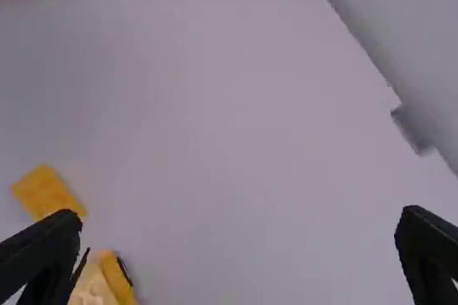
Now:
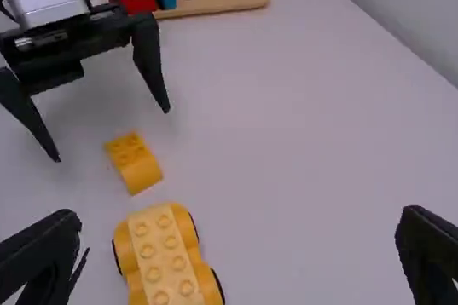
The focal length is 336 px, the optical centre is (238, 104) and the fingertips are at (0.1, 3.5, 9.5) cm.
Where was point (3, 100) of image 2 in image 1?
out of view
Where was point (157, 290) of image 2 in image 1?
out of view
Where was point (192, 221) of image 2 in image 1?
[121, 267]
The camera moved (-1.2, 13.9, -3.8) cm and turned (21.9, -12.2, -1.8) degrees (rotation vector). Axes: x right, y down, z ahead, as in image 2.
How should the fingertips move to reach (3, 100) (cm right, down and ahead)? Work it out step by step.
In image 1: out of view, so can't triangulate
Depth by eye ≈ 23.9 cm
Right of the camera ≈ -16.9 cm
Down from the camera ≈ -0.3 cm
From the fingertips = (right, down, depth) - fingertips = (-16.9, -0.3, 23.9) - (0.1, 3.5, 9.5) = (-17.0, -3.8, 14.4) cm
If I closed now, would that point be between the fingertips? no
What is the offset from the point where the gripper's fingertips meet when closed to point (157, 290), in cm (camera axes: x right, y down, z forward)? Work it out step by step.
In image 1: out of view, so can't triangulate
Depth by eye ≈ 20.3 cm
Right of the camera ≈ -4.9 cm
Down from the camera ≈ 11.4 cm
From the fingertips = (right, down, depth) - fingertips = (-4.9, 11.4, 20.3) - (0.1, 3.5, 9.5) = (-5.0, 7.9, 10.8) cm
If I closed now, would that point be between the fingertips? no
